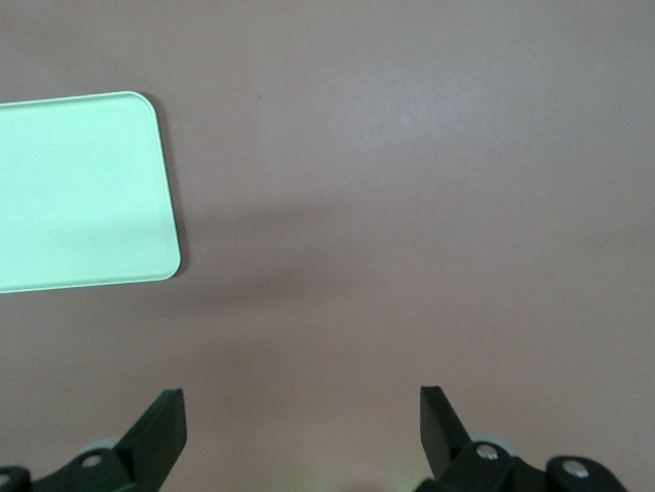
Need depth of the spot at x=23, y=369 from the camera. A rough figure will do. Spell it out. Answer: sixty-four centimetres
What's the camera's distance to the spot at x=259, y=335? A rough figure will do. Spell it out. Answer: sixty-two centimetres
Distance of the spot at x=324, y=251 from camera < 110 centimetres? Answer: yep
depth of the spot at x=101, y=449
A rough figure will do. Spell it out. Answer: eleven centimetres
